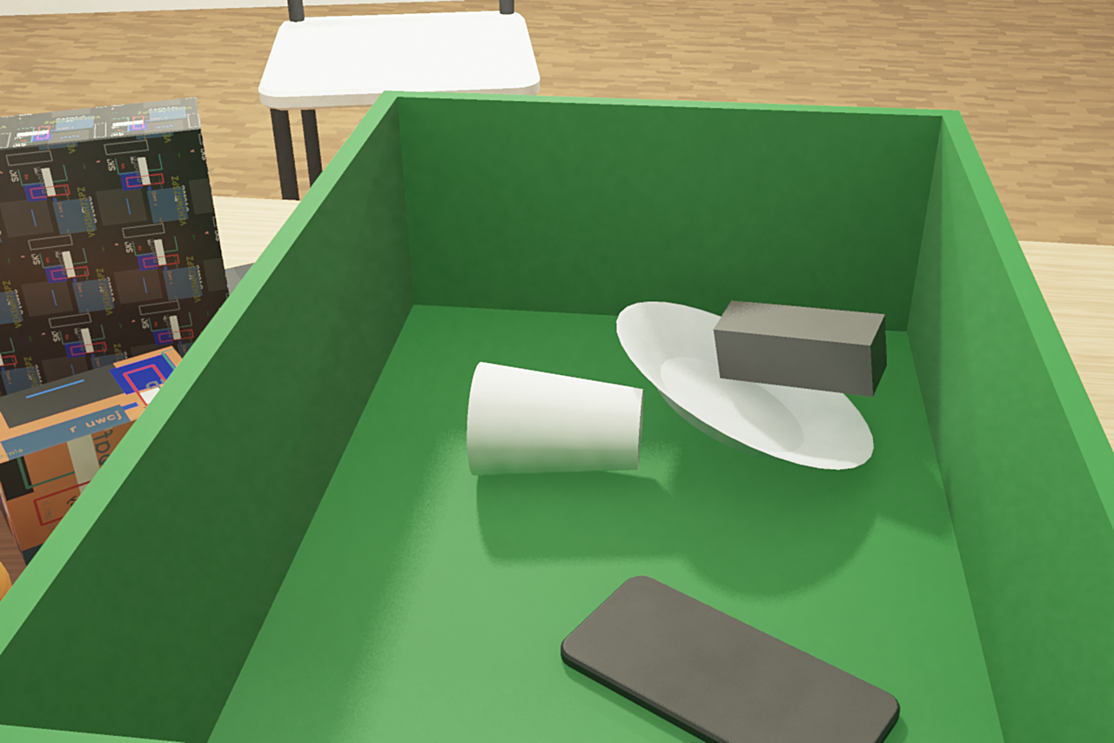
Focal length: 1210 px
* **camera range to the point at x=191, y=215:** 75.0 centimetres.
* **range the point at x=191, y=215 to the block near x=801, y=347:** 38.8 centimetres.
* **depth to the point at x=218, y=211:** 110.2 centimetres.
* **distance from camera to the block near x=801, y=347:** 75.6 centimetres.
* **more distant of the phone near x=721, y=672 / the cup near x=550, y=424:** The cup.
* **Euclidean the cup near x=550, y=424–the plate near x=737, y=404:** 13.6 centimetres.
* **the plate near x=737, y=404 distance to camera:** 77.5 centimetres.
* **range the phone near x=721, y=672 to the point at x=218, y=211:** 70.0 centimetres.
